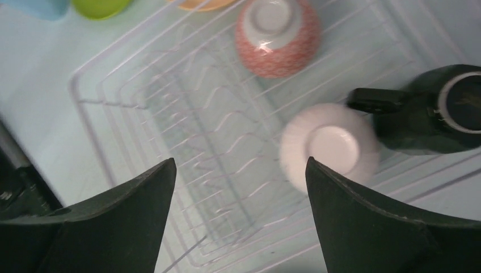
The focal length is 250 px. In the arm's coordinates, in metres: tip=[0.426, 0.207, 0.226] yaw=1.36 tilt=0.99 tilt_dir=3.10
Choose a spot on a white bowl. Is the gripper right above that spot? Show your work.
White bowl: at (329, 135)
Going straight down, the gripper lands at: (277, 159)
Offset right in the picture ~ 0.064 m
Offset up in the picture ~ 0.027 m
Picture right, in the arm's axes = (cos(yaw), sin(yaw)) = (cos(1.36), sin(1.36)) = (0.209, 0.978)
Picture up, in the arm's axes = (-sin(yaw), cos(yaw)) = (-0.978, 0.209)
Move = offset right * picture right + offset up * picture up = 0.064 * (0.209, 0.978) + 0.027 * (-0.978, 0.209) = (-0.013, 0.068) m
Goal = tip + move = (0.426, 0.207) + (-0.013, 0.068) = (0.413, 0.275) m
Distance to move = sqrt((-0.013)**2 + 0.068**2) = 0.069 m
Lined up (within 0.02 m)? 0.069 >= 0.02, so no
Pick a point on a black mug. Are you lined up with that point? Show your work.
Black mug: at (426, 116)
Going straight down, the gripper lands at: (277, 159)
Offset right in the picture ~ 0.134 m
Offset up in the picture ~ 0.036 m
Picture right, in the arm's axes = (cos(yaw), sin(yaw)) = (cos(1.36), sin(1.36)) = (0.209, 0.978)
Picture up, in the arm's axes = (-sin(yaw), cos(yaw)) = (-0.978, 0.209)
Move = offset right * picture right + offset up * picture up = 0.134 * (0.209, 0.978) + 0.036 * (-0.978, 0.209) = (-0.007, 0.139) m
Goal = tip + move = (0.426, 0.207) + (-0.007, 0.139) = (0.419, 0.346) m
Distance to move = sqrt((-0.007)**2 + 0.139**2) = 0.139 m
Lined up (within 0.02 m)? 0.139 >= 0.02, so no
